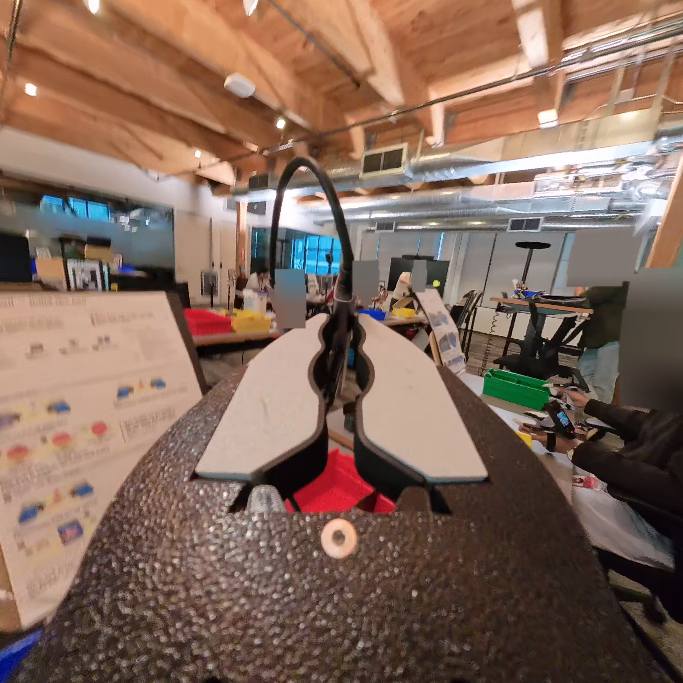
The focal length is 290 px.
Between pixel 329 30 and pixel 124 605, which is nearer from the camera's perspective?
pixel 124 605

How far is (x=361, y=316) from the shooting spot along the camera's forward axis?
0.402 feet

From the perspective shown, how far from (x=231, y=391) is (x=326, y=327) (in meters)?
0.047

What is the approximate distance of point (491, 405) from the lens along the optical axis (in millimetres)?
1391

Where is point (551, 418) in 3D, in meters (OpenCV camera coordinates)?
(0.728, 0.266, 0.998)

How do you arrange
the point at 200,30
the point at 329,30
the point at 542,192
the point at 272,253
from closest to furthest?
1. the point at 272,253
2. the point at 329,30
3. the point at 200,30
4. the point at 542,192

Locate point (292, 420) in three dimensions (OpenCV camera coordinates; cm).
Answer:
(-1.3, 2.0, 7.5)

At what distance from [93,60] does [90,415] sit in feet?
14.615

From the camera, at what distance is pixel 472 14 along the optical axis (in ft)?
7.737

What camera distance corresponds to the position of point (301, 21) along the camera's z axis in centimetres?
261.4

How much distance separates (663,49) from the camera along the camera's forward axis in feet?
8.125

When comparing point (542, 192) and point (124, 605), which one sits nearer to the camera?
point (124, 605)

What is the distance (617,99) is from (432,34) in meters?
1.915

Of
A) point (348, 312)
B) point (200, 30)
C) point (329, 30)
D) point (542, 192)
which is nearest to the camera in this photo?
point (348, 312)

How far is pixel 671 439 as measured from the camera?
0.823m

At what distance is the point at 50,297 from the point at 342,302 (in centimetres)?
58.8

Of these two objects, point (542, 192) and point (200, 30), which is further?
point (542, 192)

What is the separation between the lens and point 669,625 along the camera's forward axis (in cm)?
114.2

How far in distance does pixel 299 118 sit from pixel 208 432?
14.563ft

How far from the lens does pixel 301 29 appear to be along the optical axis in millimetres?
2616

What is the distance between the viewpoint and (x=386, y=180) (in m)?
3.965

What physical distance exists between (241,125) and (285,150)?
864mm

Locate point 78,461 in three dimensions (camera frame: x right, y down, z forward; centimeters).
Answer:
(-38.4, 17.5, 42.1)
